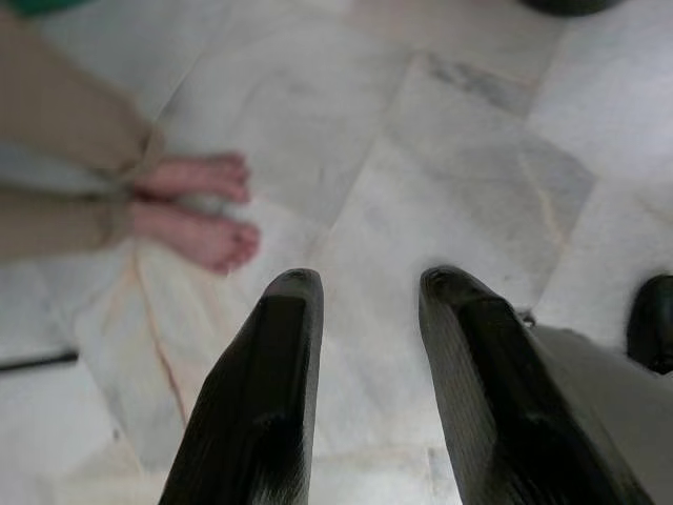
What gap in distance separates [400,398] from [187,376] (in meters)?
0.363

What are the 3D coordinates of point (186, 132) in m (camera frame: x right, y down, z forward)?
(-0.282, -0.216, 0.780)

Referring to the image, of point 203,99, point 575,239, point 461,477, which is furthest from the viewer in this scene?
point 203,99

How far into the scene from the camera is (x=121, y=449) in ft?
2.509

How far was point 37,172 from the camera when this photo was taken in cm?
85.5

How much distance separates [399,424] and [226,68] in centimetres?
68.9

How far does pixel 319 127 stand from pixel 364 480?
1.870 ft

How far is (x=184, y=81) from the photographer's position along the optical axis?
2.676 feet

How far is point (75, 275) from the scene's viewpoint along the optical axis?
2.599 feet

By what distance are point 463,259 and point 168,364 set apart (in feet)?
1.739

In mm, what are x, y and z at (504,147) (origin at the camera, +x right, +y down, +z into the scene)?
(256, -158, 658)

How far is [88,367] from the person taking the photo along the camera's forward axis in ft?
2.558

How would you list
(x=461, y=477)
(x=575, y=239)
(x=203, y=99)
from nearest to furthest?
(x=461, y=477), (x=575, y=239), (x=203, y=99)

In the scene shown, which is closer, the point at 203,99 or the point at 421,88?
the point at 421,88

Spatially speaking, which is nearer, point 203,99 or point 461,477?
point 461,477

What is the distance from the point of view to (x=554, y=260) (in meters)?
0.638

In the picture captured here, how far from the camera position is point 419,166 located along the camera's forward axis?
2.219 feet

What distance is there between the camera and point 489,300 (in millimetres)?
76

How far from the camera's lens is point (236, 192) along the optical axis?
0.703 metres

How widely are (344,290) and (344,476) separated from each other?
11.41 inches

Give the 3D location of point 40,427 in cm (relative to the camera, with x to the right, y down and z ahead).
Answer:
(-57.4, 34.3, 81.0)

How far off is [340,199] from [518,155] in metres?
0.286
